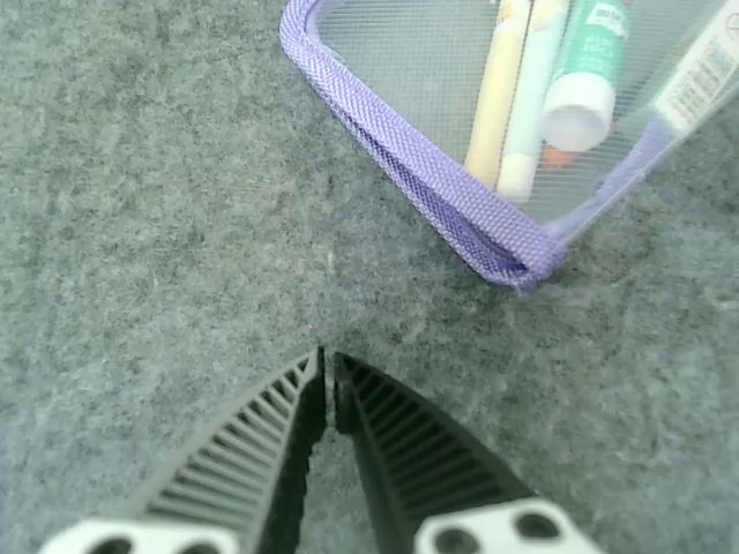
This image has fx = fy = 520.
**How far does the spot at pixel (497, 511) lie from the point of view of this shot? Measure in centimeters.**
7.4

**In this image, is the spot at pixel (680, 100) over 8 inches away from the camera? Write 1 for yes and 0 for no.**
0

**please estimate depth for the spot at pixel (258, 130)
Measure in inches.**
6.9

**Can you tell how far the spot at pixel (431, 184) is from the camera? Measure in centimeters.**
14.2

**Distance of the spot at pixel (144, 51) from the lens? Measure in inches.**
7.0

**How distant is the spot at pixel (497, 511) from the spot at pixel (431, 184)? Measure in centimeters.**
8.9

